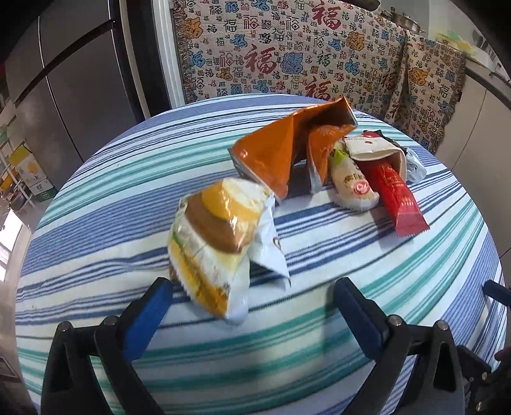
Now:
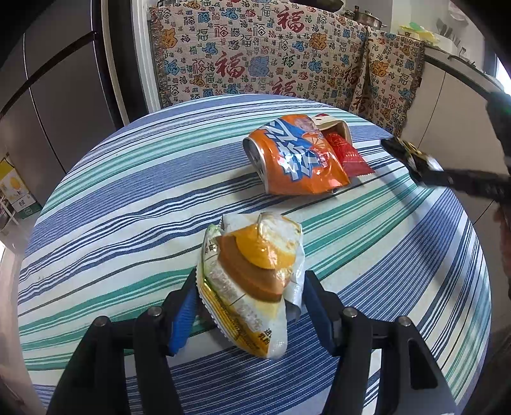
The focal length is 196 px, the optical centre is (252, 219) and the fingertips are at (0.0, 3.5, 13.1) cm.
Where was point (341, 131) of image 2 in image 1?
[394, 162]
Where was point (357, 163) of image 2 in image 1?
[412, 215]
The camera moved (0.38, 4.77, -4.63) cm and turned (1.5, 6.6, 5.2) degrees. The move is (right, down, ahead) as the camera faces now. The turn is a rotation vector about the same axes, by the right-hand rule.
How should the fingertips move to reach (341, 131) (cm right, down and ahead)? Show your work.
Match in image 1: (394, 162)
Lens distortion: too large to triangulate
Depth by eye ≈ 20.1 cm
Right of the camera ≈ 10.7 cm
Down from the camera ≈ -10.7 cm
From the fingertips = (right, down, depth) - fingertips = (10.7, -10.7, 20.1) - (0.0, 3.5, 13.1) = (10.7, -14.2, 7.0) cm
Would closing now pinch that exact spot? no
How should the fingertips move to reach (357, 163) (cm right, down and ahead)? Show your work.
Match in image 1: (412, 215)
Lens distortion: too large to triangulate
Depth by eye ≈ 17.9 cm
Right of the camera ≈ 11.1 cm
Down from the camera ≈ -6.0 cm
From the fingertips = (right, down, depth) - fingertips = (11.1, -6.0, 17.9) - (0.0, 3.5, 13.1) = (11.1, -9.5, 4.8) cm
Would closing now pinch that exact spot? no
